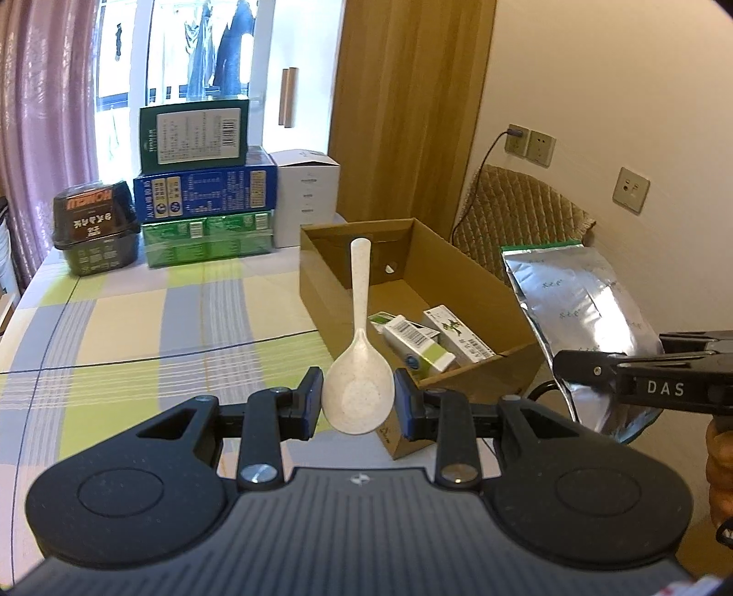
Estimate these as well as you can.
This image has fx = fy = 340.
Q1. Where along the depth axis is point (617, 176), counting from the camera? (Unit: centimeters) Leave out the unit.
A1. 62

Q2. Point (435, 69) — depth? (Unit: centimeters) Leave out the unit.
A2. 82

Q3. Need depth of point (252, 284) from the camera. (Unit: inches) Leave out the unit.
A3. 24

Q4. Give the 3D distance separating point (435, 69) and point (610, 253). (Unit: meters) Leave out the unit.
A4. 0.69

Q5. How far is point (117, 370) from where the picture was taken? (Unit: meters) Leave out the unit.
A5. 0.39

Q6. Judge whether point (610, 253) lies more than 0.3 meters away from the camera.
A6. yes

